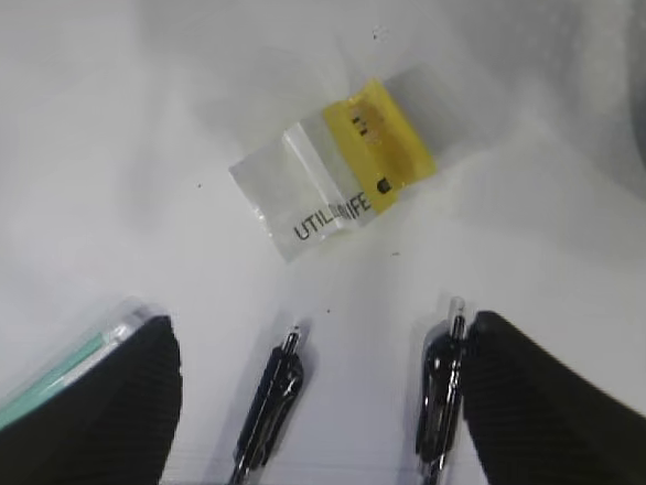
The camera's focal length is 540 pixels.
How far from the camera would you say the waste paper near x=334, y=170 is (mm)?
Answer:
roughly 173 millimeters
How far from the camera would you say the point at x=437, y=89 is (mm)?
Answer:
roughly 193 millimeters
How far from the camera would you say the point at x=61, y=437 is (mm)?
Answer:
roughly 73 millimeters
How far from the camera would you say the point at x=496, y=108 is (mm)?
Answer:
roughly 192 millimeters
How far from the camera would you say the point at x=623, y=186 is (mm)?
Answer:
roughly 193 millimeters
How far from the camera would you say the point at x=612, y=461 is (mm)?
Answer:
roughly 68 millimeters
